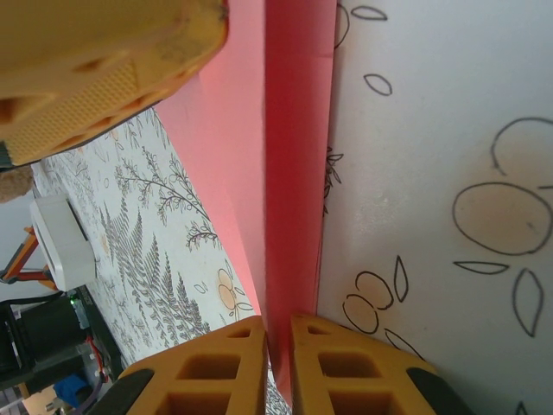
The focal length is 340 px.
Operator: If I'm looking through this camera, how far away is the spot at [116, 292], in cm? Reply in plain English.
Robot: The z-distance from the camera to the spot at [116, 292] is 27.9 centimetres.
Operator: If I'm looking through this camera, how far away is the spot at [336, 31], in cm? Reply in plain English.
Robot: The z-distance from the camera to the spot at [336, 31] is 6.1 centimetres.
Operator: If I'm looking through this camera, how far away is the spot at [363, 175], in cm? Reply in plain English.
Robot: The z-distance from the camera to the spot at [363, 175] is 6.5 centimetres.
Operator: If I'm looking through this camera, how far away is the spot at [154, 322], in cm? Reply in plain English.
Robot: The z-distance from the camera to the spot at [154, 322] is 21.2 centimetres.
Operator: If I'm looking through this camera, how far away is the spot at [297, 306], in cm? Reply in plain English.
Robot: The z-distance from the camera to the spot at [297, 306] is 8.3 centimetres.
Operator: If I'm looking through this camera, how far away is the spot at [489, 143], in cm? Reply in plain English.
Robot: The z-distance from the camera to the spot at [489, 143] is 4.8 centimetres.
